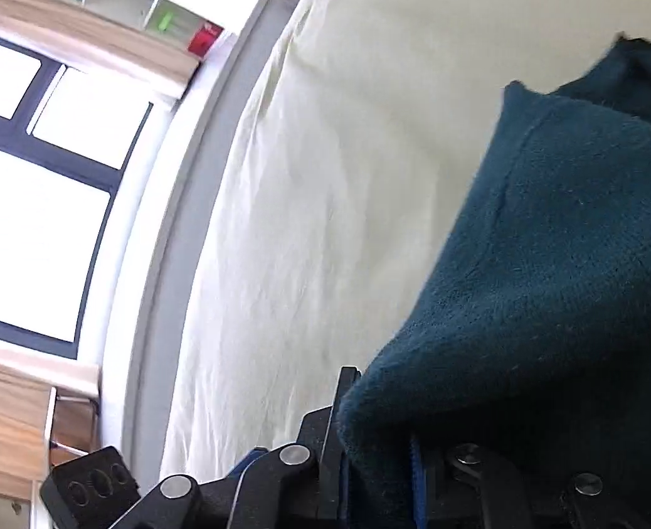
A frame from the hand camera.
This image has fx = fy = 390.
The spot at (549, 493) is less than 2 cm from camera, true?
No

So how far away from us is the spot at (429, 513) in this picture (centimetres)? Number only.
6.0

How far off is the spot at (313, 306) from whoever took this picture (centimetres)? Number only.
25.6

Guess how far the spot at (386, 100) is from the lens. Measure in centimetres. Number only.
26.4

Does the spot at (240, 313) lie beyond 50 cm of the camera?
No

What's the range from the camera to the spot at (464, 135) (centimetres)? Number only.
19.6

